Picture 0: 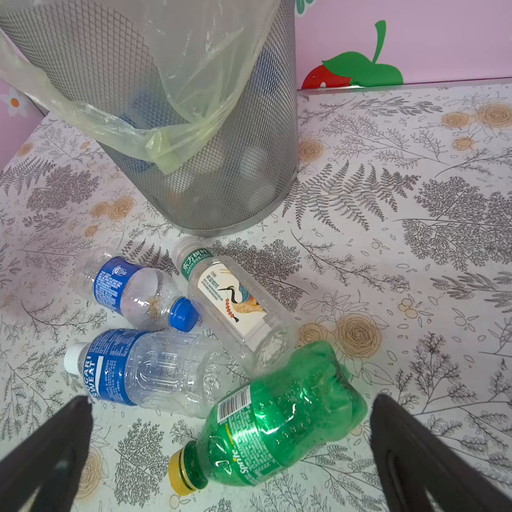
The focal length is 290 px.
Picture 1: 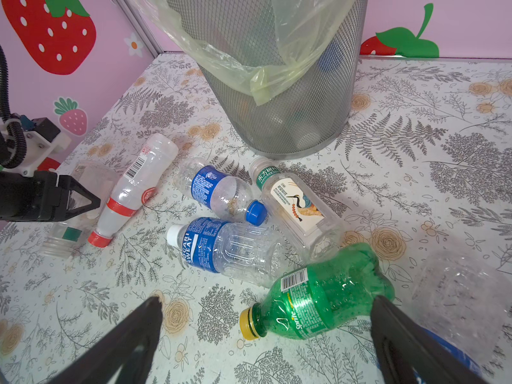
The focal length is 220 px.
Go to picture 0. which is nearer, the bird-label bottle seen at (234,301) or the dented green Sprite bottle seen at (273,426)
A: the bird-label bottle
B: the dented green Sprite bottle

B: the dented green Sprite bottle

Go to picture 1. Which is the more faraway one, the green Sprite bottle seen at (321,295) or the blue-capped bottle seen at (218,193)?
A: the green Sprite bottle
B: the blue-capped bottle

B: the blue-capped bottle

